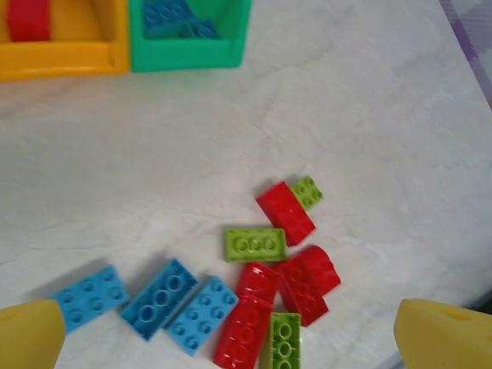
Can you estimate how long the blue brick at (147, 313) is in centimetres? 6.2 cm
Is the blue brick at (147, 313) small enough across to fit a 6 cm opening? yes
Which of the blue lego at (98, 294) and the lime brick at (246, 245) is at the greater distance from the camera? the lime brick
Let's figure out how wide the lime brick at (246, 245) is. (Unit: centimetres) 3.2 cm
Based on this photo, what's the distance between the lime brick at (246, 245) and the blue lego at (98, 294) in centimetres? 14.1 cm
